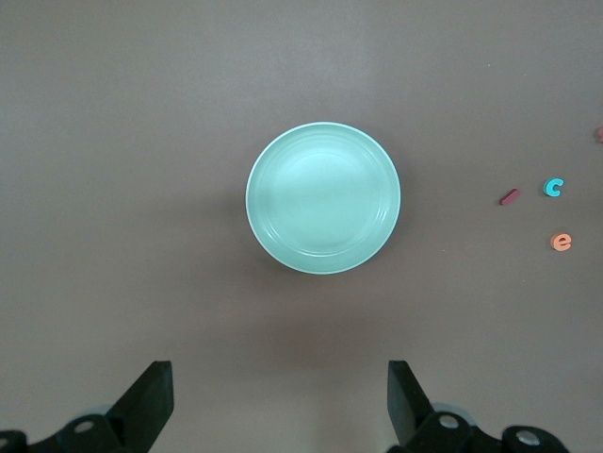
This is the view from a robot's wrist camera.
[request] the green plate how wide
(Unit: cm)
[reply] 19.7cm or so.
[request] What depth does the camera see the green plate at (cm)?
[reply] 48.7cm, roughly.
